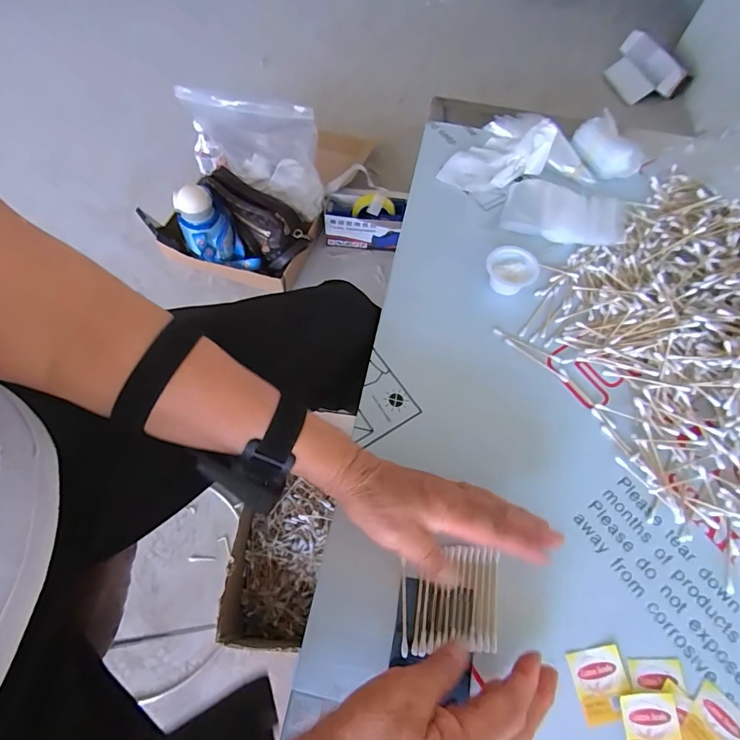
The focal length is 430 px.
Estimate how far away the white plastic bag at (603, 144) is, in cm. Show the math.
Edge pixels: (584, 122), (630, 176)
Physical size ~ 9.2 cm
Size in pixels = sqrt((630 - 584)**2 + (176 - 122)**2) = 71 px
Depth = focal length * physical size / size in pixels = 430 * 9.2 / 71 = 55.7 cm
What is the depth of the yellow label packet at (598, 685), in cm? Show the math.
Edge pixels: (589, 648), (612, 722)
Physical size ~ 5.7 cm
Size in pixels = sqrt((612 - 589)**2 + (722 - 648)**2) = 77 px
Depth = focal length * physical size / size in pixels = 430 * 5.7 / 77 = 31.8 cm
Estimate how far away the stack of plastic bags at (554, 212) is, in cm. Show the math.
Edge pixels: (505, 201), (623, 232)
Physical size ~ 14.5 cm
Size in pixels = sqrt((623 - 505)**2 + (232 - 201)**2) = 122 px
Depth = focal length * physical size / size in pixels = 430 * 14.5 / 122 = 51.1 cm
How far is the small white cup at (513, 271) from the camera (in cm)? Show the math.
Edge pixels: (486, 270), (540, 270)
Physical size ~ 5.9 cm
Size in pixels = 540 - 486 = 54 px
Depth = focal length * physical size / size in pixels = 430 * 5.9 / 54 = 47.0 cm
